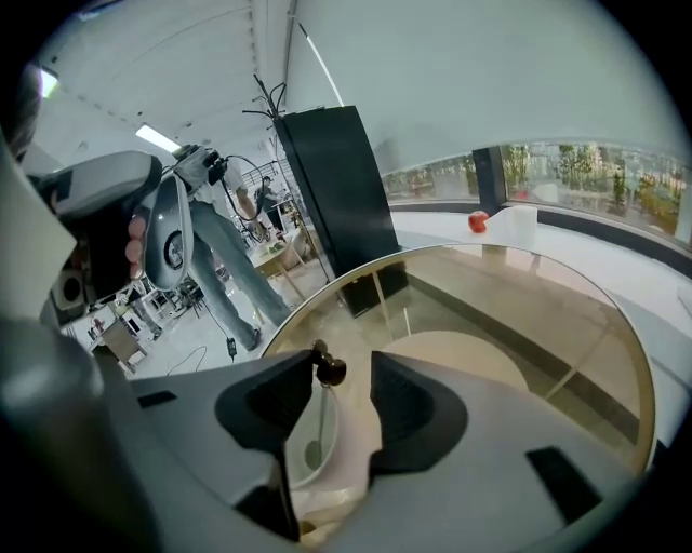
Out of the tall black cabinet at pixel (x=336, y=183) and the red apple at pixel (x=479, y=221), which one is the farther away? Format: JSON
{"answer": "tall black cabinet"}
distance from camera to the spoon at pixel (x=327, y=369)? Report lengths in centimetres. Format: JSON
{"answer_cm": 9.2}
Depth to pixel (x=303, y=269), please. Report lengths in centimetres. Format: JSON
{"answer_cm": 211.5}
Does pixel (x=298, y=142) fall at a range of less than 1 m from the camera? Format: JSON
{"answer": true}
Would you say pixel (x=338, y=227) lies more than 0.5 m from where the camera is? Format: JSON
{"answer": true}
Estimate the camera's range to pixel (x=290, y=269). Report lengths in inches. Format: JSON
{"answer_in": 90.1}
